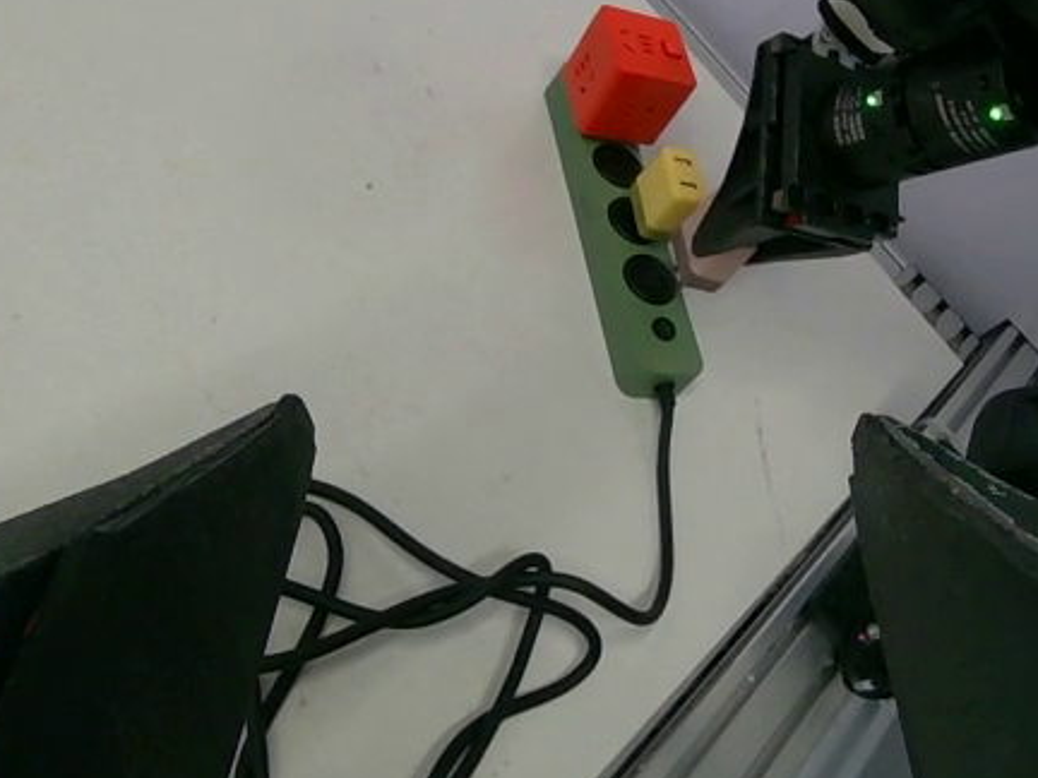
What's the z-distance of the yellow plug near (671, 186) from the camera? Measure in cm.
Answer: 55.3 centimeters
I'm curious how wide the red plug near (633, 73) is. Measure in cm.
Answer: 8.4 centimeters
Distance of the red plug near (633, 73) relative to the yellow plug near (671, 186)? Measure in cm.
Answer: 7.6 centimeters
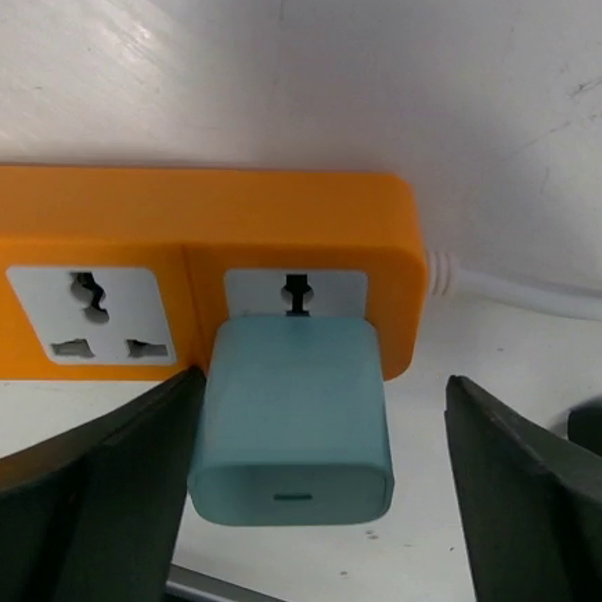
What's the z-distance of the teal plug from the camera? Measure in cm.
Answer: 11.0 centimeters
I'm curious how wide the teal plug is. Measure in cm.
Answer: 3.8 centimeters
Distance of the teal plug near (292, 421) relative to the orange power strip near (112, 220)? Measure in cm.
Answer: 6.0 centimeters
